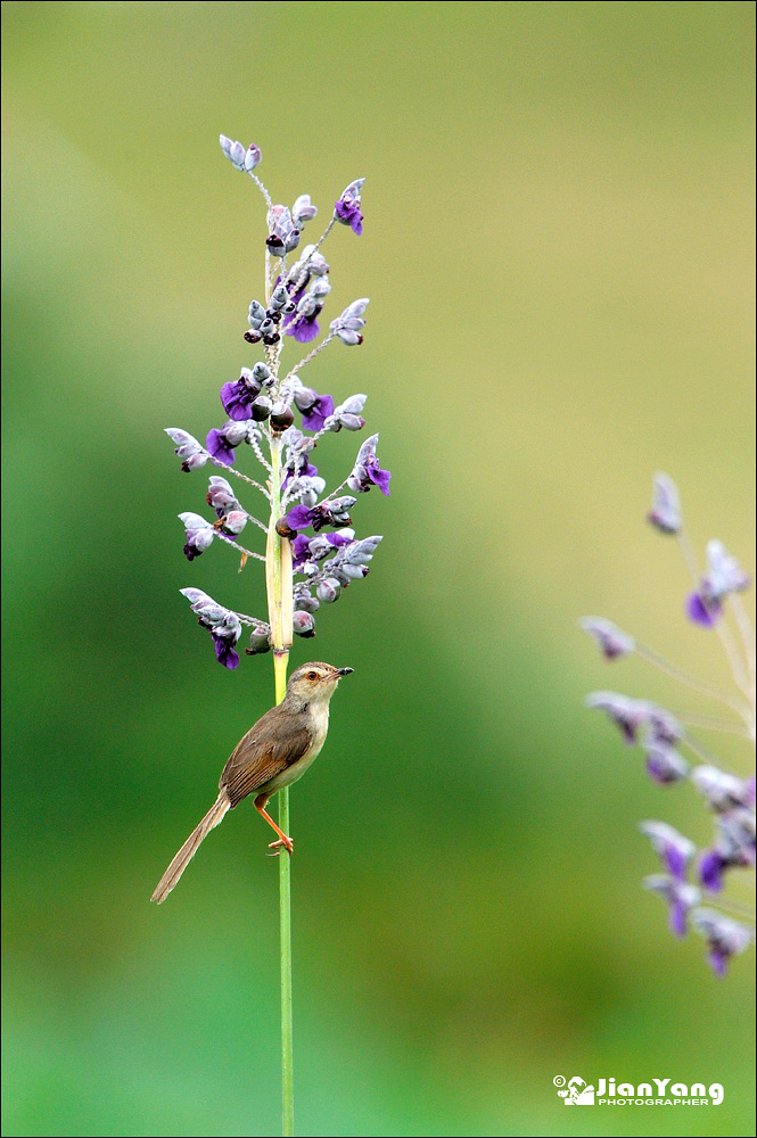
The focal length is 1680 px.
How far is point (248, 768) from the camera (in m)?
0.669
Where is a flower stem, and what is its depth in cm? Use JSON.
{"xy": [282, 652], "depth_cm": 65.0}
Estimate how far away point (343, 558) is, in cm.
67.5
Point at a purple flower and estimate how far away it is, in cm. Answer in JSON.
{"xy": [716, 585], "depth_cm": 58.2}
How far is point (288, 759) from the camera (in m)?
0.666
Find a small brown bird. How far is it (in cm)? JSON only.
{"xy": [269, 759], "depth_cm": 66.6}
